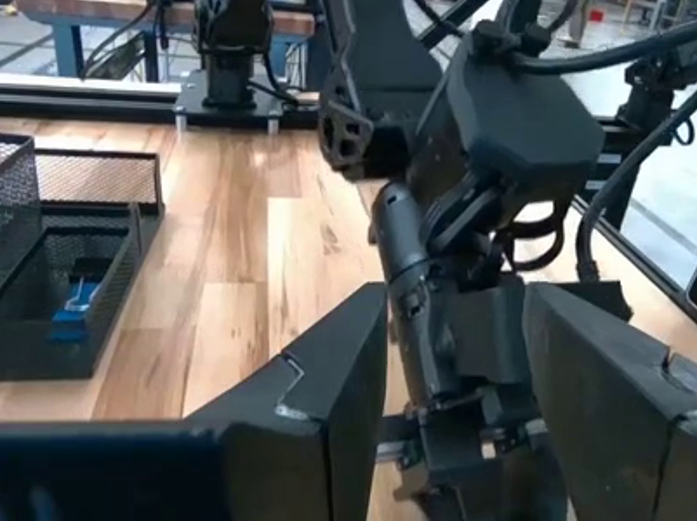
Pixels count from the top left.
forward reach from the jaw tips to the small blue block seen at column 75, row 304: 8 inches
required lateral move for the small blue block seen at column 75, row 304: left
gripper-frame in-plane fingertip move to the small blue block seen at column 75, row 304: left: 9 inches, then down: 5 inches
